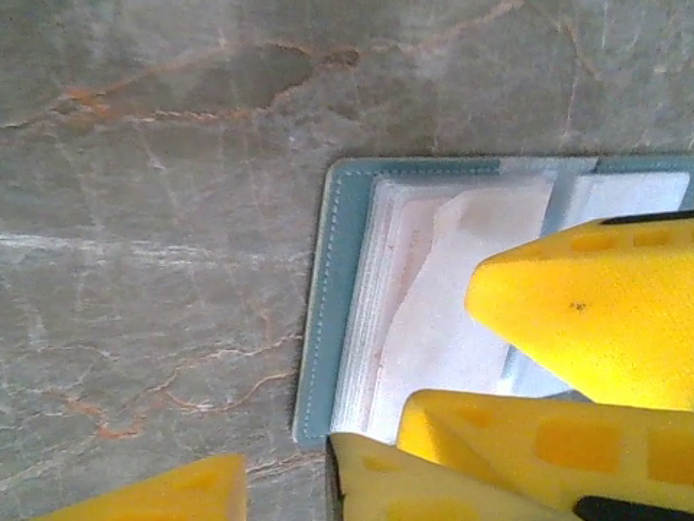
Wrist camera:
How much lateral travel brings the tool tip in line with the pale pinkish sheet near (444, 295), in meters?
right by 0.05 meters
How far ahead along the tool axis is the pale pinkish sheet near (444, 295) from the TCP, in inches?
3 inches
